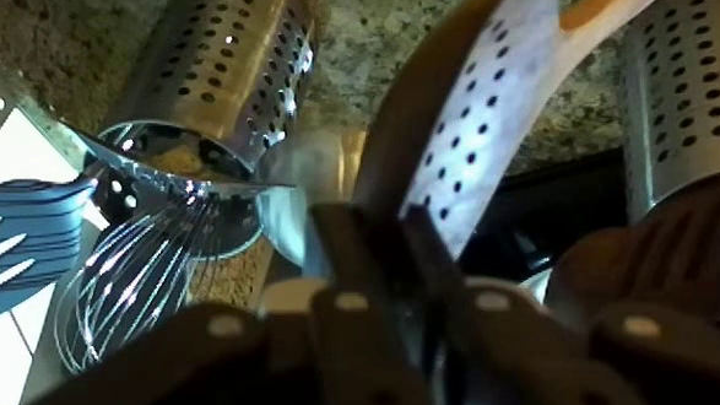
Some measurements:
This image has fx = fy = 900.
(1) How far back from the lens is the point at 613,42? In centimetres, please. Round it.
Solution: Roughly 63 cm.
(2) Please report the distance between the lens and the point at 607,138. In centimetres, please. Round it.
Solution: Roughly 69 cm.
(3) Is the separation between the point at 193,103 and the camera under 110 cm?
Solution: yes
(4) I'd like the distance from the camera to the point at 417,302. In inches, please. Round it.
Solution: Estimated at 6 in.
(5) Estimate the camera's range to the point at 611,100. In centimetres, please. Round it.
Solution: The point at 611,100 sits about 67 cm away.
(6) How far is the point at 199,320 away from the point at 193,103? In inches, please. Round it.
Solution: Best guess: 16 in.
